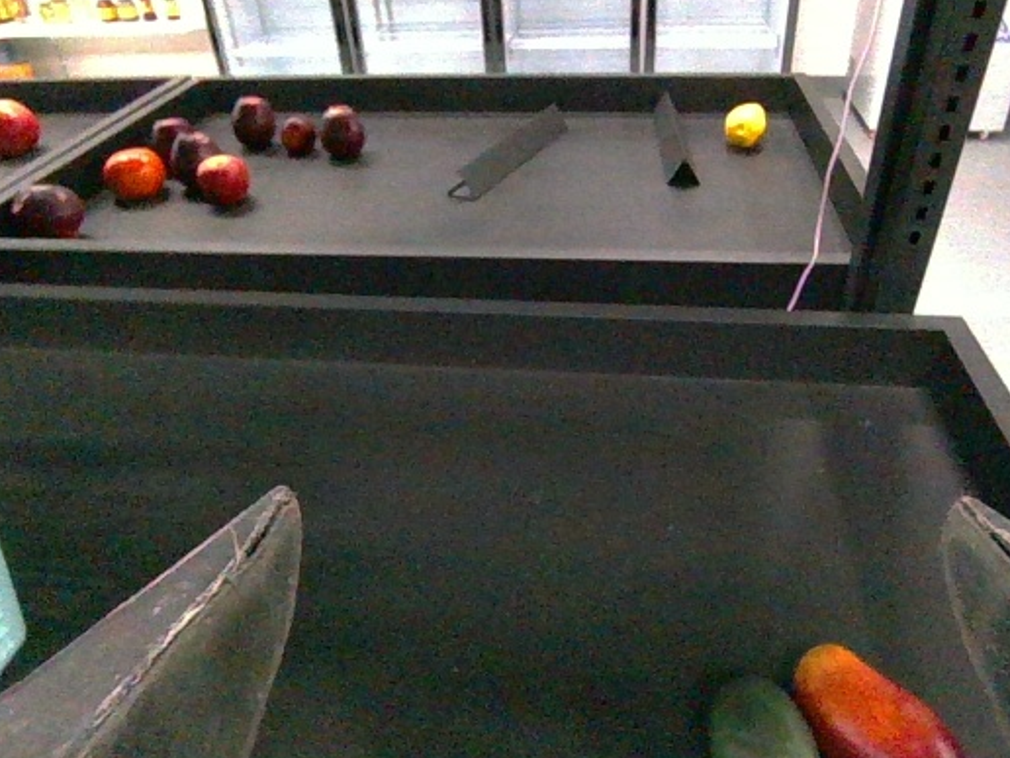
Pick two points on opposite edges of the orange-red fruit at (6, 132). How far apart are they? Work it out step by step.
Actual size ≈ 10.1 cm
Edges: (6, 100), (6, 157)
Apparent size = 157 − 100 = 57 px
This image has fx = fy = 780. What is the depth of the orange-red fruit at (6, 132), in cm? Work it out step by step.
Distance = focal length × actual size ÷ apparent size = 780 × 10.1 ÷ 57 = 138.2 cm
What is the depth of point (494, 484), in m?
0.687
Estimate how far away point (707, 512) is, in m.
0.657
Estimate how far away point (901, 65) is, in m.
0.679
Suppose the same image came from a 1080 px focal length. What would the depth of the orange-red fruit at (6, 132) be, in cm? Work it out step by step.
Distance = focal length × actual size ÷ apparent size = 1080 × 10.1 ÷ 57 = 191.4 cm
